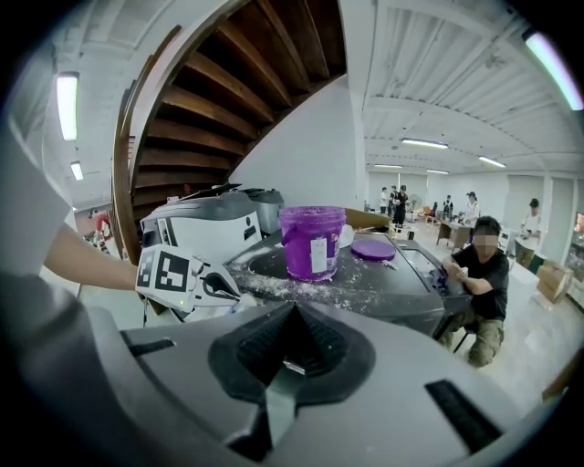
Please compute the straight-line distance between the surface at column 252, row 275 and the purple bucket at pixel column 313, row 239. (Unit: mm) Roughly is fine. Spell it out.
one hundred ninety-seven millimetres
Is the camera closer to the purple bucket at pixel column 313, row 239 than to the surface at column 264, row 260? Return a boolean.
true
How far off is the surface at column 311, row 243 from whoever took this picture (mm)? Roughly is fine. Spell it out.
two hundred ninety millimetres
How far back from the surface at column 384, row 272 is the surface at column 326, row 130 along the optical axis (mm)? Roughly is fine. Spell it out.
nine hundred eighty-six millimetres
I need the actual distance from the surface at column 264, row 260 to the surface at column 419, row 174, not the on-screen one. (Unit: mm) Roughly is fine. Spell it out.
six thousand eight hundred thirty-six millimetres
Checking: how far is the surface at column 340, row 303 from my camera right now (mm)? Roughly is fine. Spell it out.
two hundred forty-six millimetres
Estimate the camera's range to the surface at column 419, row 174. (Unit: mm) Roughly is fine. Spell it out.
four thousand two hundred ten millimetres
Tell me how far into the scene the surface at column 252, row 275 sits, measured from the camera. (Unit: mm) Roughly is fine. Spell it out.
three hundred fifty-six millimetres
